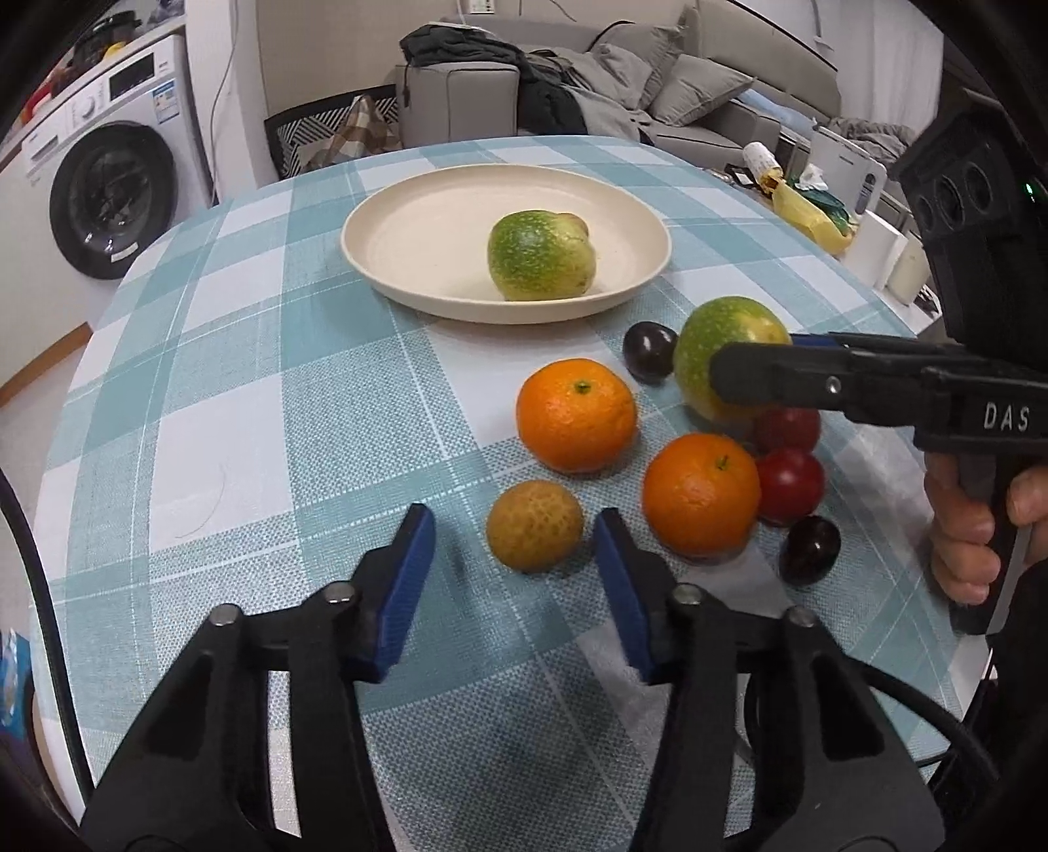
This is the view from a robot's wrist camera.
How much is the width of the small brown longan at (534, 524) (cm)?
3.4 cm
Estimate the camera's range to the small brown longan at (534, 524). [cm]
12.6 cm
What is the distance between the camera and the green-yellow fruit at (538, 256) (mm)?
198 mm
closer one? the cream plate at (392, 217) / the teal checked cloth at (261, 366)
the teal checked cloth
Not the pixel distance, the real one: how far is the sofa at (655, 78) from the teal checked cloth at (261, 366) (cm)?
186.3 cm
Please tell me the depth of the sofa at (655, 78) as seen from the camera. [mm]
1195 mm
